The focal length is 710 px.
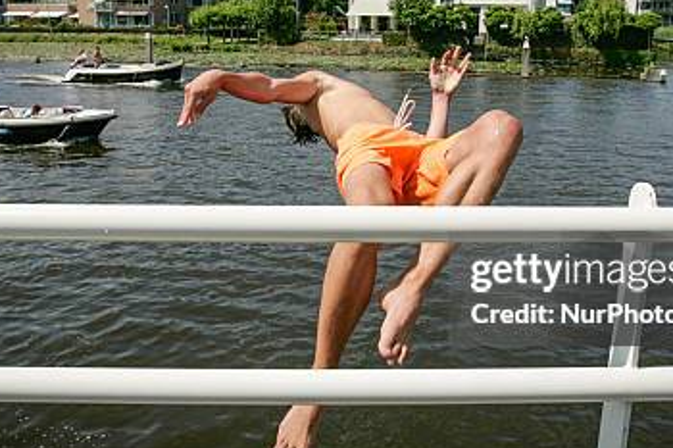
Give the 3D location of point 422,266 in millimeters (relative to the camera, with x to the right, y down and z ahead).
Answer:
(196, 95, 1649)

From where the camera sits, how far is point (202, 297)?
30.5 feet

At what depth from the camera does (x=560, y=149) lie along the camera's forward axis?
23326 mm

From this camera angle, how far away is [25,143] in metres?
21.6

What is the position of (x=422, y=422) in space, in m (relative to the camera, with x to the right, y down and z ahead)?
(0.66, 1.51, 5.63)

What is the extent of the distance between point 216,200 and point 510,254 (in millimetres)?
14939

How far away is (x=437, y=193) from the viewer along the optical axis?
6.01ft

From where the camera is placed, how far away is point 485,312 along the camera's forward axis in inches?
60.9

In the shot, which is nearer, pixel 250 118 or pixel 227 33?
pixel 250 118

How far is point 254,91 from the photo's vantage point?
6.26ft

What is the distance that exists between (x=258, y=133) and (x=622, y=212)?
24.9 metres

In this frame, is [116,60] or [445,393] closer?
[445,393]

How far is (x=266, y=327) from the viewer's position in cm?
836

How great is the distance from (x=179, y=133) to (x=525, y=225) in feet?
81.8

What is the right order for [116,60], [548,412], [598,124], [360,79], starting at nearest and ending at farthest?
[548,412]
[598,124]
[360,79]
[116,60]

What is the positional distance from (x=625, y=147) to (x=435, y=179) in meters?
24.3

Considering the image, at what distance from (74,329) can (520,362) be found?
5205mm

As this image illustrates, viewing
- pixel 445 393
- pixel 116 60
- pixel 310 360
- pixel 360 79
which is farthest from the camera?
pixel 116 60

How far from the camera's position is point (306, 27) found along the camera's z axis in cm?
6754

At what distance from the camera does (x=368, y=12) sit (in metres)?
61.3

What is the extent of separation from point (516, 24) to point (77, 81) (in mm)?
32108

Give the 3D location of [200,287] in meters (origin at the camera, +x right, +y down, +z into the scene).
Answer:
(-1.81, 0.83, 9.64)

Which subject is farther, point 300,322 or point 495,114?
point 300,322
